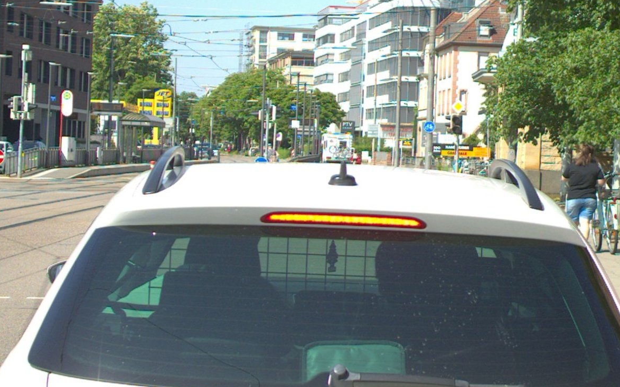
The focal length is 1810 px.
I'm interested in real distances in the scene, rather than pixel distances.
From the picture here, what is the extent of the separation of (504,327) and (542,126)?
55376mm

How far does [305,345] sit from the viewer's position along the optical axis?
370 centimetres

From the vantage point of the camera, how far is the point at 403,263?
12.8 feet

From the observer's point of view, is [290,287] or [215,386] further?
[290,287]

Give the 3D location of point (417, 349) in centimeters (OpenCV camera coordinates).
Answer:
(23, 33, 384)

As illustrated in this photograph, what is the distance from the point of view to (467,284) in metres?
3.75

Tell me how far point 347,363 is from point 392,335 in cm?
18

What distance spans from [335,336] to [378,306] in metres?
0.13

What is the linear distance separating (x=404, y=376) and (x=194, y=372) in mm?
452

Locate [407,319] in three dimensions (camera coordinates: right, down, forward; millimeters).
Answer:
(202, 258, 3722)

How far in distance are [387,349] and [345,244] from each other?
25 cm

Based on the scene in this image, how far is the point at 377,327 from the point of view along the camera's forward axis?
12.4 ft

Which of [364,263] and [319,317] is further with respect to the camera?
[364,263]

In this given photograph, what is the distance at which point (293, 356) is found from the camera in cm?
371

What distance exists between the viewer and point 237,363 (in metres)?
3.68

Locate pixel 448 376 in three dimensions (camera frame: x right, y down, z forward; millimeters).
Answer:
(288, 378, 3751)

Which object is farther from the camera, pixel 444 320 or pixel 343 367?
pixel 444 320

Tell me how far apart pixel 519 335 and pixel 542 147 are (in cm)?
5541

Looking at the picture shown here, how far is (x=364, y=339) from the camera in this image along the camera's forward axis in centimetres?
373

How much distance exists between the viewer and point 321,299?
3747 millimetres

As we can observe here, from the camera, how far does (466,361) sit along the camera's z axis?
368cm
